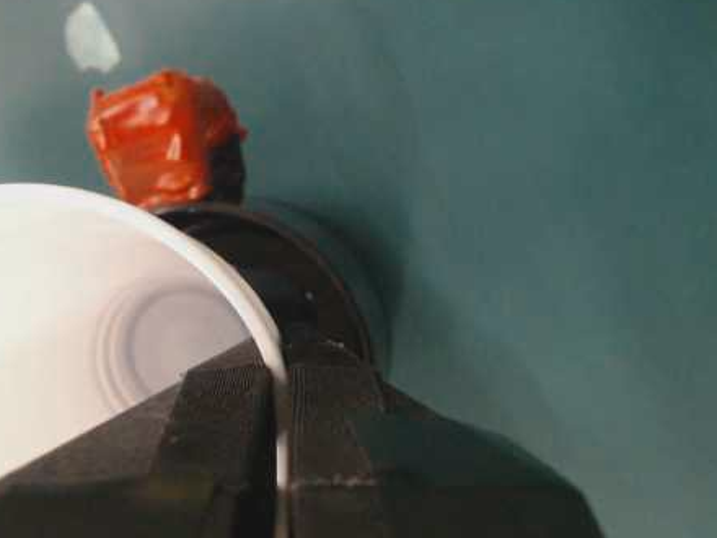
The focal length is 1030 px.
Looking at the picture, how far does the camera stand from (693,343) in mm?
260

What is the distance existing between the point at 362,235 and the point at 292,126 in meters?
0.033

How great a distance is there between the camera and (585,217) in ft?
0.851

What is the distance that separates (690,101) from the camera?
255 millimetres

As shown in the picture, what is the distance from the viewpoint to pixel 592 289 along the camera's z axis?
0.261 meters

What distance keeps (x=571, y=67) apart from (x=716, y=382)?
0.287ft

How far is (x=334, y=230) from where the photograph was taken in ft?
0.871

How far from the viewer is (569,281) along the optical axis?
10.28 inches

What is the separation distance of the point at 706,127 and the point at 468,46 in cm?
6.2

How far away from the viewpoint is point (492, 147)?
260 mm

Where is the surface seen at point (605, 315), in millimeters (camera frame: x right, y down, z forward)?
(63, 12, 261)

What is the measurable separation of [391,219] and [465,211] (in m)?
0.019

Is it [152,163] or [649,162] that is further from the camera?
[649,162]

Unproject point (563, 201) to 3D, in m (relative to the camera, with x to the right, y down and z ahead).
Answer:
(0.051, -0.017, 0.260)

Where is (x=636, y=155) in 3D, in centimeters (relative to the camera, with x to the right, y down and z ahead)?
(6.9, -2.8, 25.7)

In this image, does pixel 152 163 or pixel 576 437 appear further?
pixel 576 437

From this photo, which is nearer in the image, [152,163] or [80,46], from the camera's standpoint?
[152,163]

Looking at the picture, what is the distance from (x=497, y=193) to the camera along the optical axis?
26.1 cm

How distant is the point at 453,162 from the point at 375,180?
0.066ft

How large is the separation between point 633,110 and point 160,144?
0.120 metres

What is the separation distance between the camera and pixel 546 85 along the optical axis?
25.8 centimetres
